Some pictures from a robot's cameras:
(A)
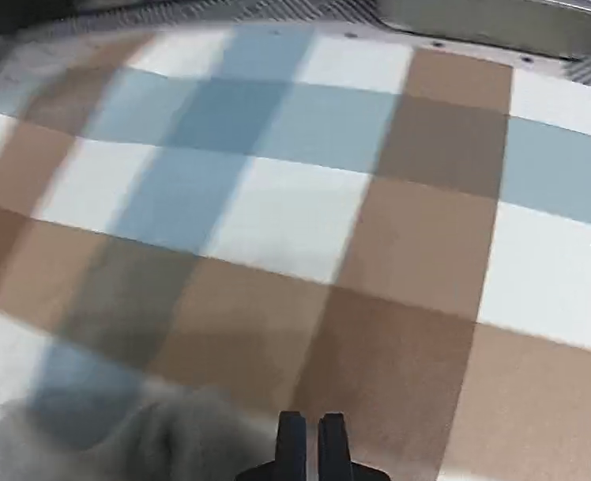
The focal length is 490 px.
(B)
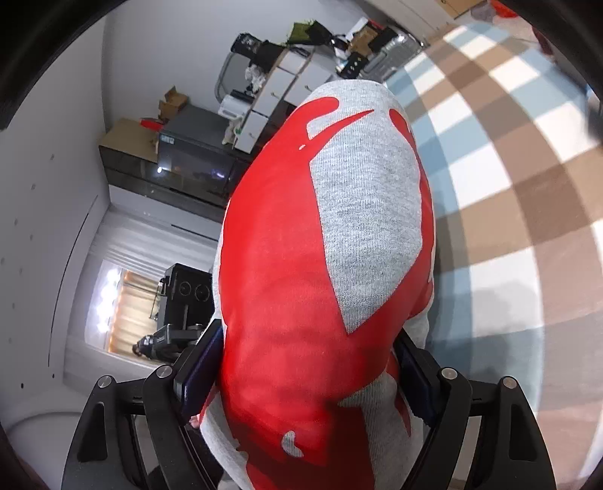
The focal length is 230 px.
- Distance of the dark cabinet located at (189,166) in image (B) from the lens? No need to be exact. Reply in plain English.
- Seen from the camera, the dark cabinet located at (189,166) in image (B) lies at a depth of 1851 millimeters.
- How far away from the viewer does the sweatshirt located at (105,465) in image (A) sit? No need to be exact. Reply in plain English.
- The sweatshirt located at (105,465) in image (A) sits 159 millimeters from the camera.
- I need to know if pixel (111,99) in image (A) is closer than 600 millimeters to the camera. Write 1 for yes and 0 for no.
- 1
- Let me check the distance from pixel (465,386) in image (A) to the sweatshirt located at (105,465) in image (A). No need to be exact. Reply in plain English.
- A string stretched from pixel (465,386) in image (A) to the sweatshirt located at (105,465) in image (A) would measure 138 millimeters.
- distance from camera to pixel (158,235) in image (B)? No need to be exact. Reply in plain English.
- The camera's distance to pixel (158,235) in image (B) comes out to 2710 millimeters.
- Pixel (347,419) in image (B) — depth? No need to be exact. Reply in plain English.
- Looking through the camera, pixel (347,419) in image (B) is about 67 millimeters away.
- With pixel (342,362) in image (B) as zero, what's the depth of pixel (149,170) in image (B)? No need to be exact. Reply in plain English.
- Depth-wise, pixel (149,170) in image (B) exceeds pixel (342,362) in image (B) by 1843 millimeters.
